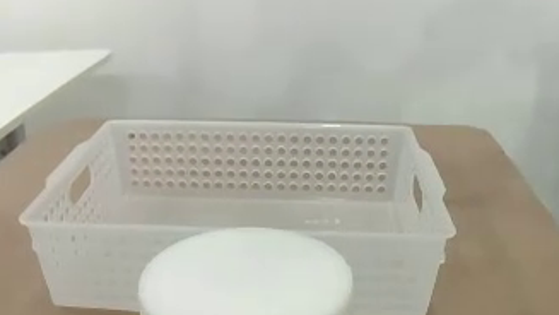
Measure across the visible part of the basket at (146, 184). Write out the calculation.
Real size: about 28.8 cm
Edges: (24, 213), (452, 224)
Size in pixels = sqrt((452 - 24)^2 + (224 - 213)^2) = 428 px
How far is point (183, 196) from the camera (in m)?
0.587
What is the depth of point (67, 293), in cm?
41.4
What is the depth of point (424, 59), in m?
1.319
